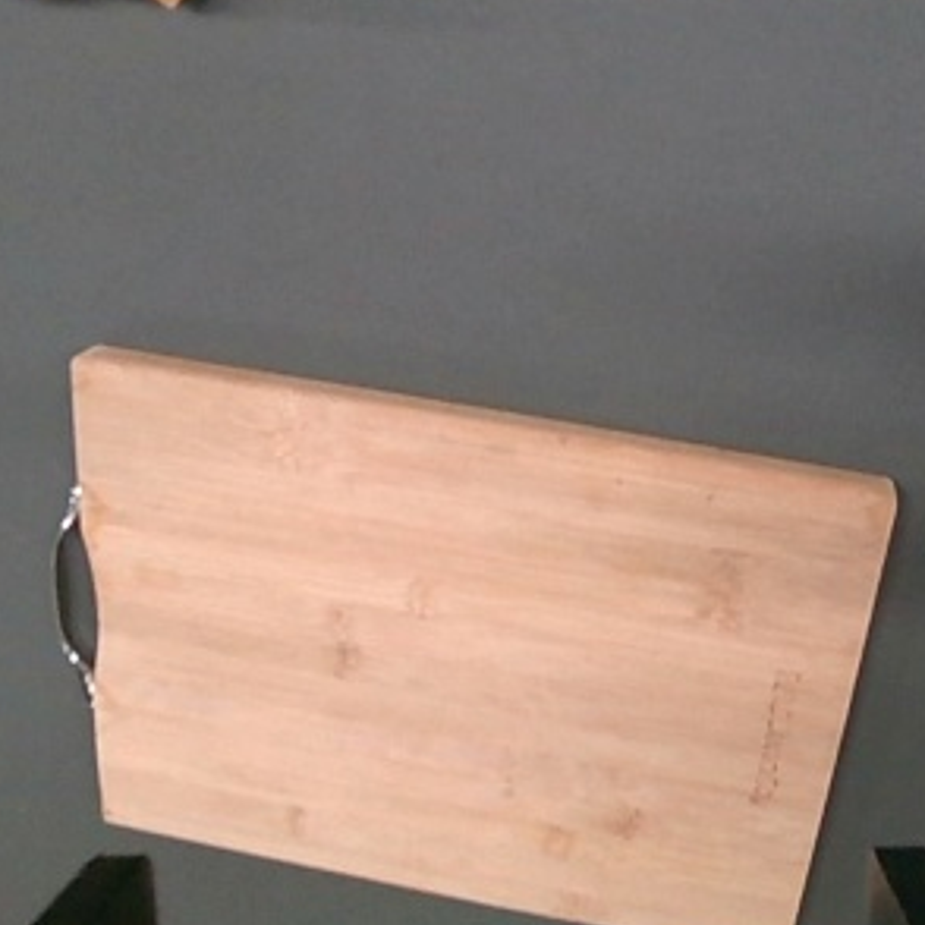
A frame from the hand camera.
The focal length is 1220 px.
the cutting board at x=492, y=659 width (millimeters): 324
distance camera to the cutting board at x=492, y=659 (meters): 0.509
